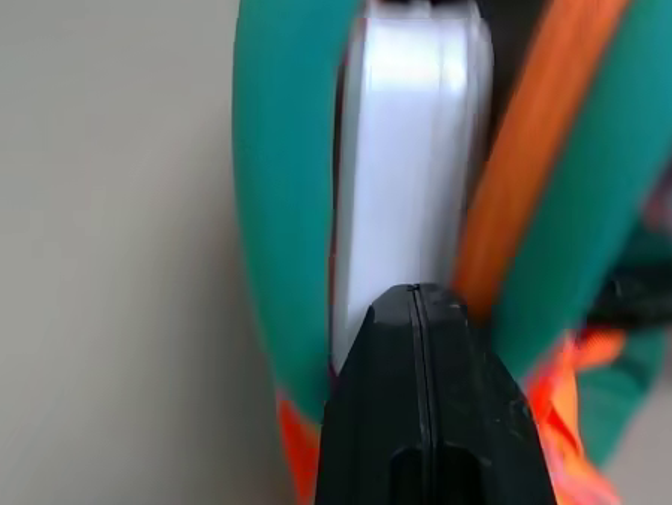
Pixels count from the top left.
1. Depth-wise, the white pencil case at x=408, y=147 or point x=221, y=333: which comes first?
The white pencil case at x=408, y=147.
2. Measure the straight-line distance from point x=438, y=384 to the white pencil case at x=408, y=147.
5.0 centimeters.
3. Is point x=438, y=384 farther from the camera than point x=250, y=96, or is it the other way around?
Point x=250, y=96.
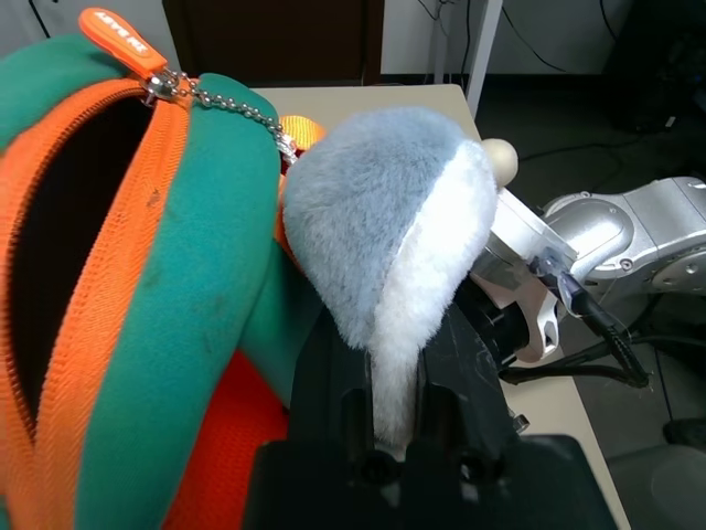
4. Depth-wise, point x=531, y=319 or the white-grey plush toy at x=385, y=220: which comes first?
The white-grey plush toy at x=385, y=220.
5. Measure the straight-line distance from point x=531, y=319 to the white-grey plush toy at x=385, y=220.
14.0 centimeters.
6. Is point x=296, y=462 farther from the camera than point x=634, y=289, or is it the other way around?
Point x=634, y=289.
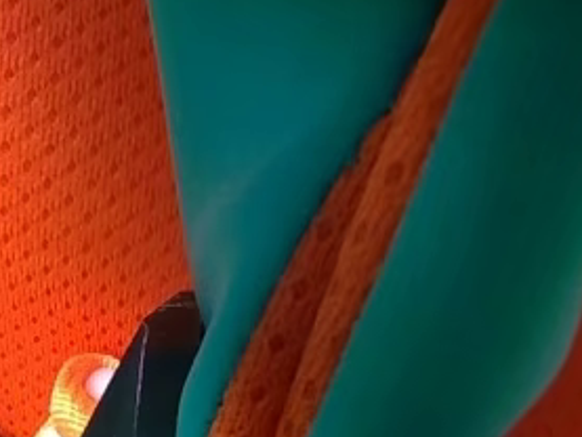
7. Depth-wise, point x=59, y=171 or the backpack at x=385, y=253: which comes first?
The backpack at x=385, y=253.
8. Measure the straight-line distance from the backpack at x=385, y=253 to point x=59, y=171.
6.5 centimeters.
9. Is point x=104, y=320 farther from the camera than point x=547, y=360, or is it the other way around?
Point x=104, y=320.
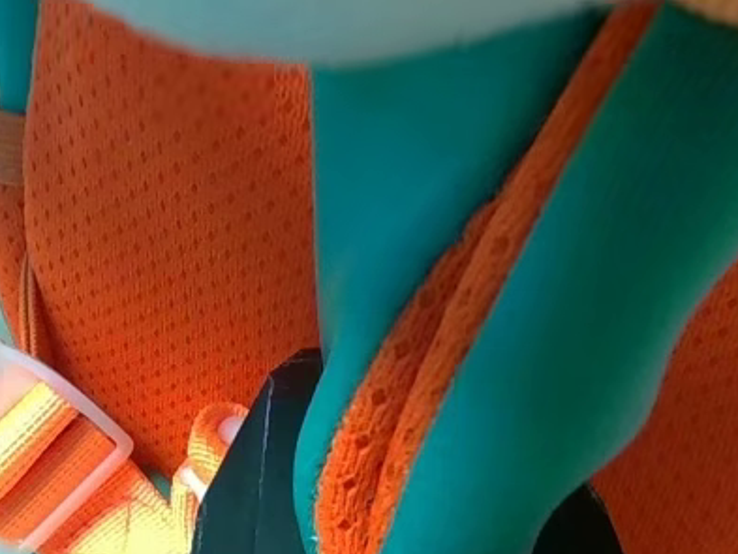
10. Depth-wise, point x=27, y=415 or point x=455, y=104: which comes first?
Point x=455, y=104.
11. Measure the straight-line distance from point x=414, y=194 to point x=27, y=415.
8.3 centimeters.
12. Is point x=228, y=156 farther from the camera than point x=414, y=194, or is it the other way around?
Point x=228, y=156.
